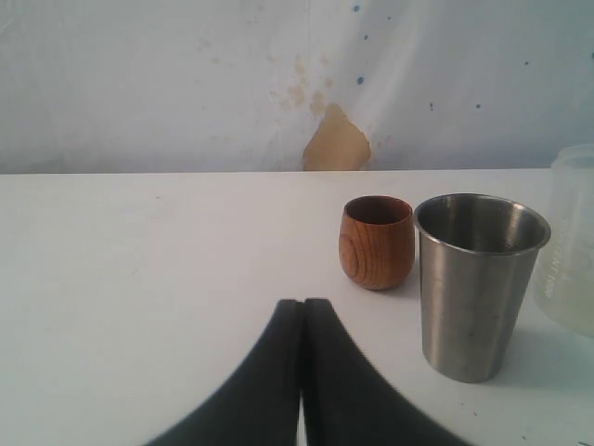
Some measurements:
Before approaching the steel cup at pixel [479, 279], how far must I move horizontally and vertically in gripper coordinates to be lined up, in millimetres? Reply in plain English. Move 116mm right and 77mm down.
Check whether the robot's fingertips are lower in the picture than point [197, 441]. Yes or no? No.
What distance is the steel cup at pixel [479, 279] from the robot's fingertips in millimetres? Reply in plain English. Something like 210mm.
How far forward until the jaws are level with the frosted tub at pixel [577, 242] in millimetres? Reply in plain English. Estimated 228mm.
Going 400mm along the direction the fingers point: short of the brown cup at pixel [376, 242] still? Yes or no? No
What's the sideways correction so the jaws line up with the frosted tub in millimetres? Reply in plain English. Best guess: 220mm right.
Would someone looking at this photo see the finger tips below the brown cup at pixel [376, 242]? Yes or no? Yes.
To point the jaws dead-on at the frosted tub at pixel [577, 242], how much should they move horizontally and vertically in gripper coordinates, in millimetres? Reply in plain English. Shift 220mm right and 84mm down.
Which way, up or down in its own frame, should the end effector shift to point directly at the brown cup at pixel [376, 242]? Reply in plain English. Move down.
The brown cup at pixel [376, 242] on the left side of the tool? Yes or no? No
